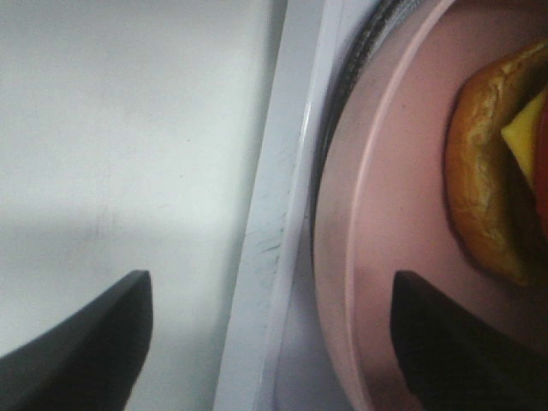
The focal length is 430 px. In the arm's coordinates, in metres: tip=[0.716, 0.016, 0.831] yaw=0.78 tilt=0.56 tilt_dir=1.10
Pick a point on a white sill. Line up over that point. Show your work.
White sill: at (274, 215)
Spot straight below the gripper: (180, 231)
Error right in the image ≈ 0.024 m
Error up in the image ≈ 0.013 m
Image right, in the arm's axes = (cos(yaw), sin(yaw)) = (cos(0.78), sin(0.78)) = (0.711, 0.703)
Image up, in the arm's axes = (-sin(yaw), cos(yaw)) = (-0.703, 0.711)
Move = error right × image right + error up × image up = 0.024 × (0.711, 0.703) + 0.013 × (-0.703, 0.711) = (0.008, 0.026) m
Goal = tip + move = (0.716, 0.016) + (0.008, 0.026) = (0.724, 0.042) m
Length of the move = √(0.008² + 0.026²) = 0.027 m
Lined up before the move (within 0.02 m)? 0.027 ≥ 0.02, so no
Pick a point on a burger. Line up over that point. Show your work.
Burger: at (496, 175)
Spot straight below the gripper: (180, 231)
Error right in the image ≈ 0.099 m
Error up in the image ≈ 0.027 m
Image right, in the arm's axes = (cos(yaw), sin(yaw)) = (cos(0.78), sin(0.78)) = (0.711, 0.703)
Image up, in the arm's axes = (-sin(yaw), cos(yaw)) = (-0.703, 0.711)
Move = error right × image right + error up × image up = 0.099 × (0.711, 0.703) + 0.027 × (-0.703, 0.711) = (0.051, 0.089) m
Goal = tip + move = (0.716, 0.016) + (0.051, 0.089) = (0.767, 0.105) m
Length of the move = √(0.051² + 0.089²) = 0.103 m
Lined up before the move (within 0.02 m)? 0.103 ≥ 0.02, so no
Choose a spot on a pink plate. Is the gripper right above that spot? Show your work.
Pink plate: at (390, 223)
Spot straight below the gripper: (180, 231)
Error right in the image ≈ 0.069 m
Error up in the image ≈ 0.007 m
Image right, in the arm's axes = (cos(yaw), sin(yaw)) = (cos(0.78), sin(0.78)) = (0.711, 0.703)
Image up, in the arm's axes = (-sin(yaw), cos(yaw)) = (-0.703, 0.711)
Move = error right × image right + error up × image up = 0.069 × (0.711, 0.703) + 0.007 × (-0.703, 0.711) = (0.044, 0.053) m
Goal = tip + move = (0.716, 0.016) + (0.044, 0.053) = (0.760, 0.069) m
Length of the move = √(0.044² + 0.053²) = 0.069 m
Lined up (within 0.02 m)? 0.069 ≥ 0.02, so no
